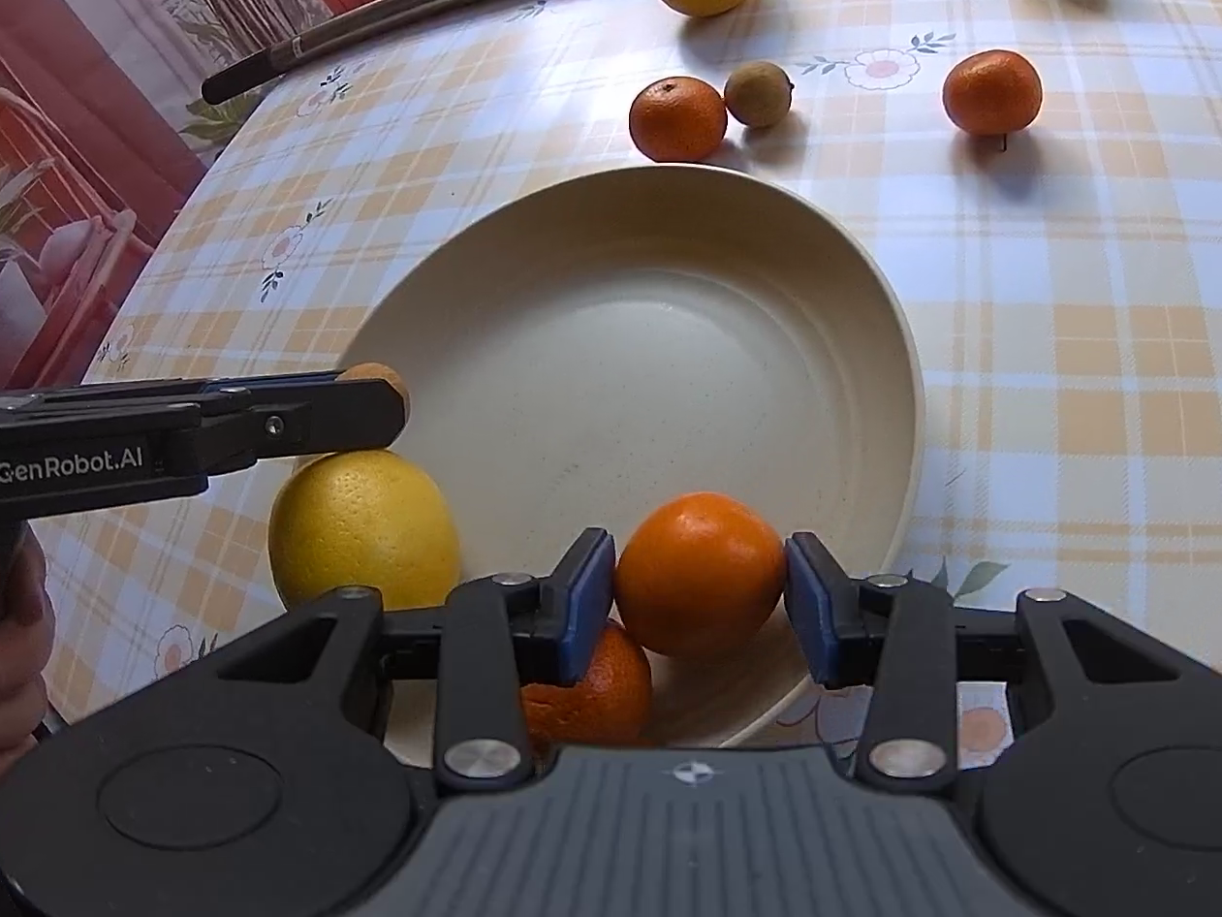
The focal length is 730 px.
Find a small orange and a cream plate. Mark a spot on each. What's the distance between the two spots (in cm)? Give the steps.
Small orange: at (679, 114), depth: about 25.8 cm
Cream plate: at (631, 338), depth: about 23.5 cm
Gap in the image plane: about 8.6 cm
Depth gap = 25.8 - 23.5 = 2.3 cm
Total distance = sqrt(gap in the image plane^2 + depth gap^2) = sqrt(8.6^2 + 2.3^2) = 8.9 cm
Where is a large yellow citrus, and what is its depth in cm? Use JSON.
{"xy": [361, 518], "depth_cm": 15.1}
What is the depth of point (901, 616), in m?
0.087
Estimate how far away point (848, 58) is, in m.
0.287
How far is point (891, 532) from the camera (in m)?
0.148
